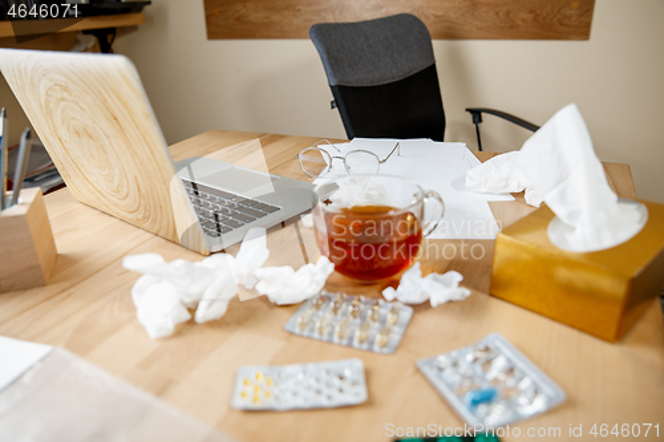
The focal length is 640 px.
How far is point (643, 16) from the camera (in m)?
1.322
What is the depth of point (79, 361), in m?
0.542
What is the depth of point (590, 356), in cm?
52.9
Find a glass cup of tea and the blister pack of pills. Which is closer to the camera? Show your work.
Glass cup of tea: at (373, 223), depth ≈ 60.3 cm
Blister pack of pills: at (492, 382), depth ≈ 49.4 cm
Depths: 49.4 < 60.3
Closer: blister pack of pills
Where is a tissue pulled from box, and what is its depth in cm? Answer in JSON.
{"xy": [565, 185], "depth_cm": 56.9}
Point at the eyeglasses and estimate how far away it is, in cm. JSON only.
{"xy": [351, 159], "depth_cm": 97.6}
